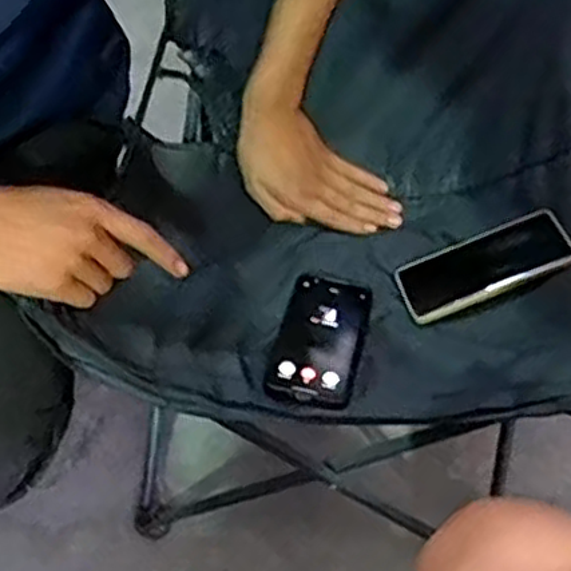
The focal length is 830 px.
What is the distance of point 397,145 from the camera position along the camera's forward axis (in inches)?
34.41

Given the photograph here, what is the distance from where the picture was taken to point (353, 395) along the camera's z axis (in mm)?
716

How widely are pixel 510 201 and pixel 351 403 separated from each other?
0.274m

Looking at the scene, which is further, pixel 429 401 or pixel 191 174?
pixel 191 174

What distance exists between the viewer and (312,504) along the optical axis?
0.942 meters

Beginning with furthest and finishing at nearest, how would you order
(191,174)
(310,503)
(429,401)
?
(310,503), (191,174), (429,401)

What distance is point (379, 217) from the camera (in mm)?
879

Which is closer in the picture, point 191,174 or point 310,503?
point 191,174

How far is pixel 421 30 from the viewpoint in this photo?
835mm

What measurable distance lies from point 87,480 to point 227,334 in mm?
342

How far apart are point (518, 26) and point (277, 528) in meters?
0.580

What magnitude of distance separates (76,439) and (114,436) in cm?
4.8

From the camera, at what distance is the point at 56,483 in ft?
3.122

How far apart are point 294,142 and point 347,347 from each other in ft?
0.727

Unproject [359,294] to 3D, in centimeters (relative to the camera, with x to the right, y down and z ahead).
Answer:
(7.1, 1.2, 80.3)

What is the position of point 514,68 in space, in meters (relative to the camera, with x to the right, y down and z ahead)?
(0.218, -0.202, 0.819)

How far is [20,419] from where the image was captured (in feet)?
2.020

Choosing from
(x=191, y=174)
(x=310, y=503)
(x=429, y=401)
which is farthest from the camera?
(x=310, y=503)

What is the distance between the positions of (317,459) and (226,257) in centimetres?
22.0

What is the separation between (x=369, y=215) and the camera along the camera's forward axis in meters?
0.878

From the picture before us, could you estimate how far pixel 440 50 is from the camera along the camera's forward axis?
2.751 ft

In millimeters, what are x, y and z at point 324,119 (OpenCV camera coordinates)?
(39, -164, 867)
